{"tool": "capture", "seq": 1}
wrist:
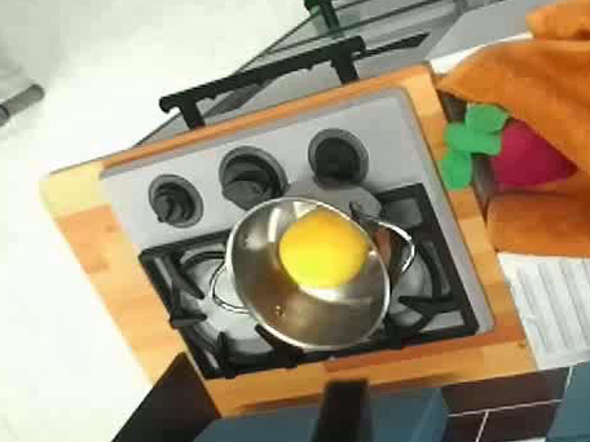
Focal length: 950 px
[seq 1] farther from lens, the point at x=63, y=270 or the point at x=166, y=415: The point at x=63, y=270
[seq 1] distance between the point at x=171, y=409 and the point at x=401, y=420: 0.25 m
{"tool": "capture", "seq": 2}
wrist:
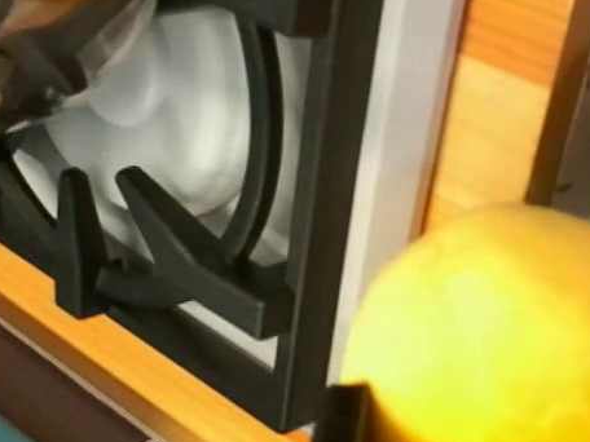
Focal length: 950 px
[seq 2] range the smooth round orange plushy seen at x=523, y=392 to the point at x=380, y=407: 0.02 m
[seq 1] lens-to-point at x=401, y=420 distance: 0.74 m
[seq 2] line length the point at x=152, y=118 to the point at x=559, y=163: 0.09 m
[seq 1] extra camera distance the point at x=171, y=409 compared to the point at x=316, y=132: 0.14 m
